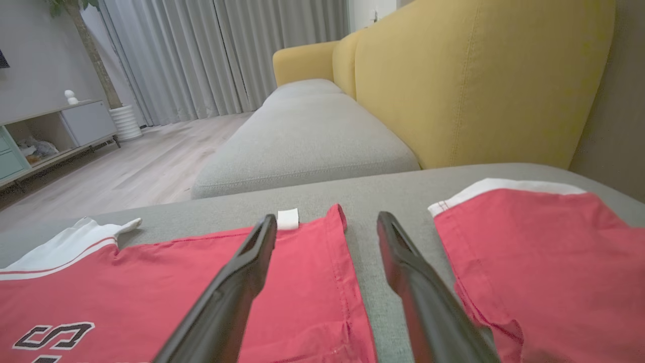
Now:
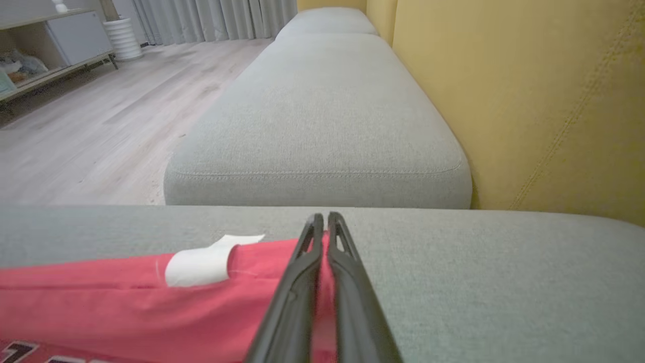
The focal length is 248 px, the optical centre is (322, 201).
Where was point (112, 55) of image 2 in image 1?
[115, 137]
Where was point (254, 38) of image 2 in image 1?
[241, 112]
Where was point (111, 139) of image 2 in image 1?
[121, 200]
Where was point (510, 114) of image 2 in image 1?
[429, 115]
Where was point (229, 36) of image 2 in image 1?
[219, 113]
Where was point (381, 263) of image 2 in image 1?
[349, 189]
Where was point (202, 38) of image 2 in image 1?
[195, 116]
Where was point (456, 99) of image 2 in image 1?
[400, 118]
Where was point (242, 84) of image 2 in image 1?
[242, 131]
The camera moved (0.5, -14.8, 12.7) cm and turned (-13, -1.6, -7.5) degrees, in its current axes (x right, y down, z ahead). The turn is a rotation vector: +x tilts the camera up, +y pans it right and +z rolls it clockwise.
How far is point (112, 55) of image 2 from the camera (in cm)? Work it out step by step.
In image 1: (115, 137)
Lens distortion: too large to triangulate
Estimated depth ≈ 221.7 cm
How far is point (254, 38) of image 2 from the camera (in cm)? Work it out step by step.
In image 1: (241, 112)
Lens distortion: small
With the camera's turn undone = (241, 112) rotated by (13, 1.6, 7.5) degrees = (257, 32)
Shift in y = 32 - 38 = -6 px, too small to triangulate
Estimated depth ≈ 296.4 cm
